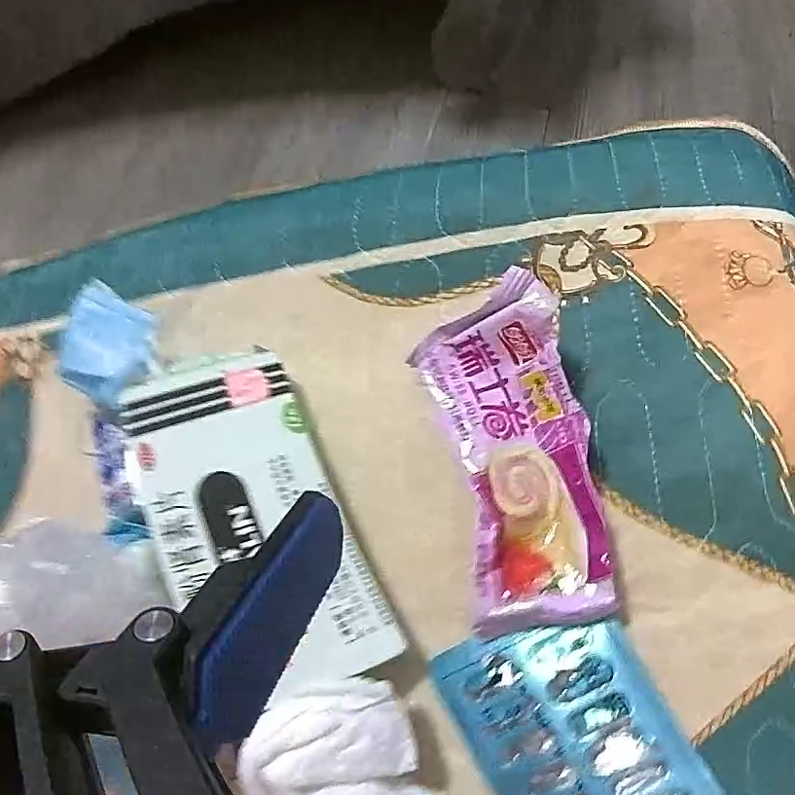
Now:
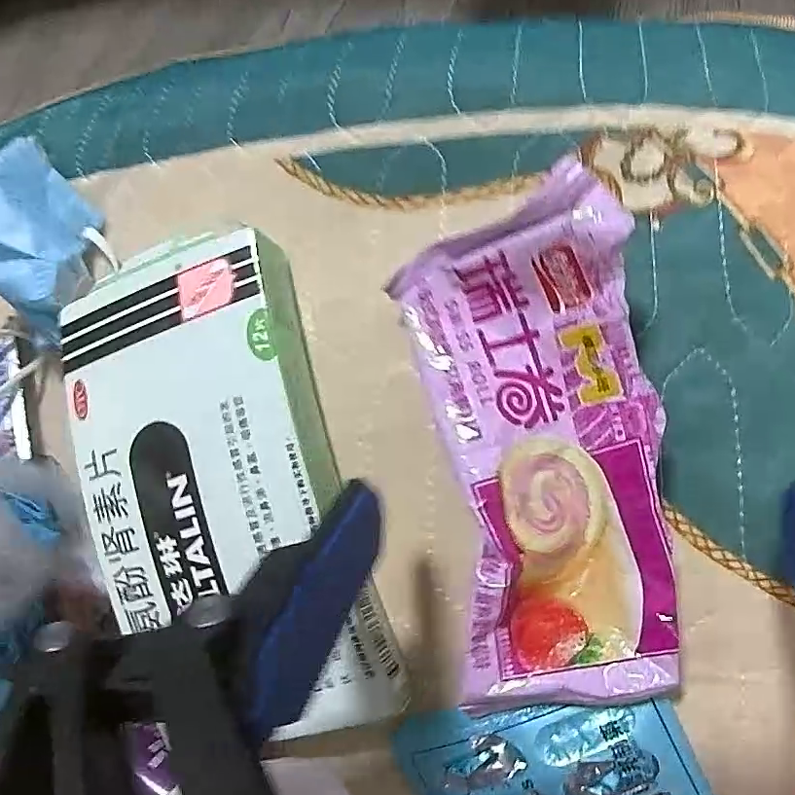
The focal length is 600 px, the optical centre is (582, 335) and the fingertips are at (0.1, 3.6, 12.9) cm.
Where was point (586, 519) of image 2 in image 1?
[548, 497]
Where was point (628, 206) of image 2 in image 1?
[564, 289]
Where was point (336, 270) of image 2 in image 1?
[371, 351]
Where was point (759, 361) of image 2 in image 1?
[664, 384]
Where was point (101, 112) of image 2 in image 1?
[174, 241]
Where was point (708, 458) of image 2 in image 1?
[631, 453]
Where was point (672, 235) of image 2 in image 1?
[598, 305]
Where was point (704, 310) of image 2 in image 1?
[623, 354]
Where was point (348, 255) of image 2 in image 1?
[379, 342]
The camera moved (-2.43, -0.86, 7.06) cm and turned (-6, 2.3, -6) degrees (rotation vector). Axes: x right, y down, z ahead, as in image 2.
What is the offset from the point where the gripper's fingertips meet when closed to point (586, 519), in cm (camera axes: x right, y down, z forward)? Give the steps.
Match in image 1: (548, 497)
Lens distortion: small
With the camera's turn undone = (548, 497) rotated by (6, -2.3, 6) degrees = (512, 426)
Parallax in y = 426 - 519 = -93 px
Pixels from centre = 426 - 335 = 91 px
Depth = (focal length · move down - pixels from centre · move ahead) / parallax = (600 · (-0.86) - 91 · 7.06) / (-93) = (-516 - 642.46) / (-93) = -1158.46 / (-93) = 12.5 cm
Right of the camera ≈ 0.1 cm
Down from the camera ≈ 4.0 cm
Offset = (right, down, depth) - fingertips = (0.1, 4.0, 12.5) - (0.1, 3.6, 12.9) = (0.0, 0.4, -0.4) cm
Between the fingers? yes
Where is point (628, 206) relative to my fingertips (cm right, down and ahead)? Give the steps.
Match in image 1: (564, 289)
Lens distortion: small
With the camera's turn undone = (564, 289) rotated by (6, -2.3, 6) degrees = (548, 222)
Parallax in x = 548 - 628 = -80 px
Pixels from centre = 548 - 582 = -34 px
Depth = (focal length · move right - pixels from centre · move ahead) / parallax = (600 · (-2.43) - (-34) · 7.06) / (-80) = (-1458 - (-240.04)) / (-80) = -1217.96 / (-80) = 15.2 cm
Right of the camera = (x - centre x) · depth / focal length = (628 - 582) · 15.2 / 600 = 1.2 cm
Down from the camera = (y - centre y) · depth / focal length = (206 - 335) · 15.2 / 600 = -3.3 cm
Offset = (right, down, depth) - fingertips = (1.2, -3.3, 15.2) - (0.1, 3.6, 12.9) = (1.1, -6.9, 2.3) cm
Between the fingers? no
